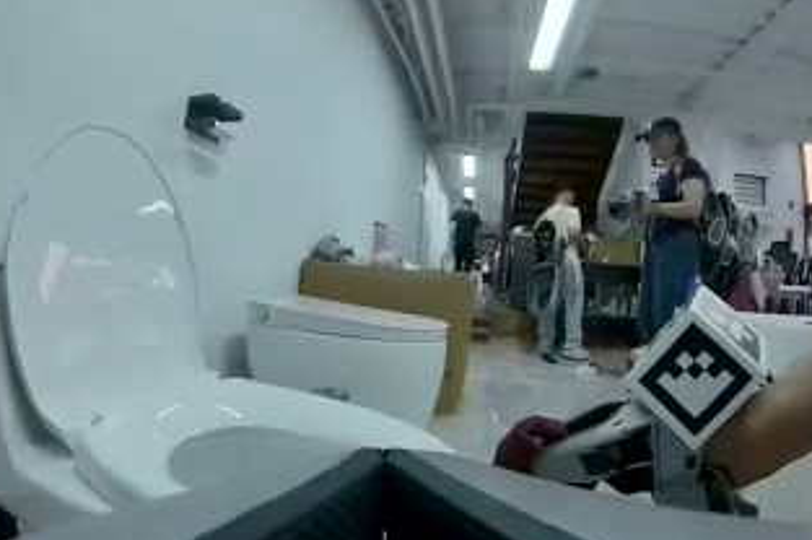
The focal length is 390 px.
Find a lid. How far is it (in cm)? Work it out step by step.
Location: (297, 310)
Edges: (249, 307), (448, 331)
Apparent size = √((448 − 249)² + (331 − 307)²) = 200 px
Real size ≈ 65.9 cm
Distance from the camera = focal length × real size / apparent size = 390 × 65.9 / 200 = 128.5 cm
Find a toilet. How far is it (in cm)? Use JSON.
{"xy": [84, 393], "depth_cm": 43.2}
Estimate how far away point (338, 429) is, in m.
0.548
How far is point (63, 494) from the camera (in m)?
0.302
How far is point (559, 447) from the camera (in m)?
0.269
